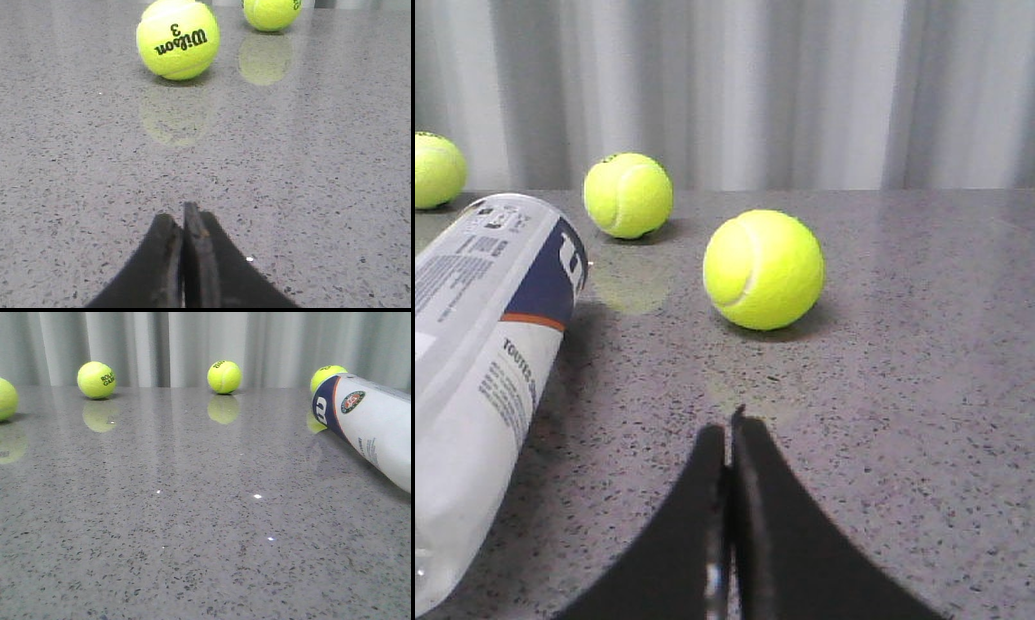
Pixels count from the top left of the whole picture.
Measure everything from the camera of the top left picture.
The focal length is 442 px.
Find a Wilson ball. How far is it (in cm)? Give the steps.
Location: (178, 35)
Edges: (136, 37), (219, 37)
Size in pixels = 219 − 136 = 83 px
Physical size ≈ 6.8 cm
Depth = focal length × physical size ÷ size in pixels = 442 × 6.8 ÷ 83 = 36.2 cm
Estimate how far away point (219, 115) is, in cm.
32.1
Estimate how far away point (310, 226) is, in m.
0.216
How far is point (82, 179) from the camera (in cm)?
24.8
